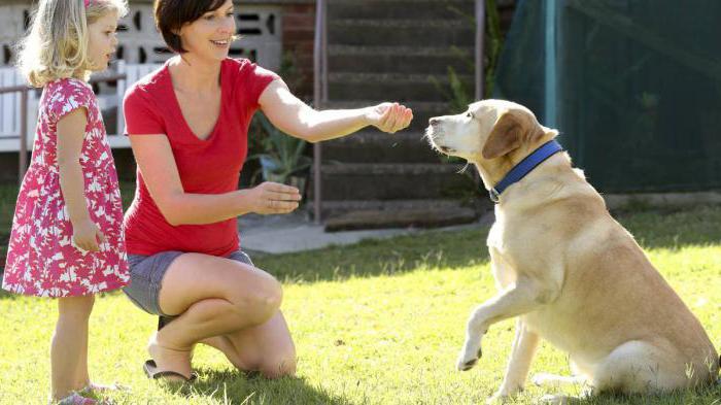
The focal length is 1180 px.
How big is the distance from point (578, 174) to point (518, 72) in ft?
16.7

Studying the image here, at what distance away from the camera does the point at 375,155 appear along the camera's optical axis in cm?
967

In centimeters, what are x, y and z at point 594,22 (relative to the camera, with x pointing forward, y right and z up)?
(830, 165, 127)

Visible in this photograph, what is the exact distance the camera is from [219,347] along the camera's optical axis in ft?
15.6

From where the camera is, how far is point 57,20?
399 cm

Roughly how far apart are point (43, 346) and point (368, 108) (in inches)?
85.4

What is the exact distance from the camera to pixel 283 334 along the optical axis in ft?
15.4

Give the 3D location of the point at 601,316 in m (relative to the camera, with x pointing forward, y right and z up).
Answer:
(3.99, 0.82, -0.39)

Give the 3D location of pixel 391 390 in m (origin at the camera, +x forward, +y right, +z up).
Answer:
(4.32, 0.12, -0.69)

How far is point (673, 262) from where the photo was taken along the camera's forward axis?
641cm

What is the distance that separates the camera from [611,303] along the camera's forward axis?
3979 mm

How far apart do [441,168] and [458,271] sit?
277 cm

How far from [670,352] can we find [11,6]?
8.85m

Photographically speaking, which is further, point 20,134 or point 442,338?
point 20,134

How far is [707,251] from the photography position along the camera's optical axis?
6.66m

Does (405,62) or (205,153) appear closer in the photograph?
(205,153)

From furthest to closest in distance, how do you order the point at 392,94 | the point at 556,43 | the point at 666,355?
the point at 392,94 → the point at 556,43 → the point at 666,355

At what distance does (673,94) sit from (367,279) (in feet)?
9.72

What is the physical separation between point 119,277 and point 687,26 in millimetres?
5457

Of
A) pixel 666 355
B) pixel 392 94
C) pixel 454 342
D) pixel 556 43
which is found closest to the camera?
pixel 666 355

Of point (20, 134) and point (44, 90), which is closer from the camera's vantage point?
point (44, 90)

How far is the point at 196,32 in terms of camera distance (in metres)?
4.35

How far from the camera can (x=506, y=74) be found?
31.0 ft
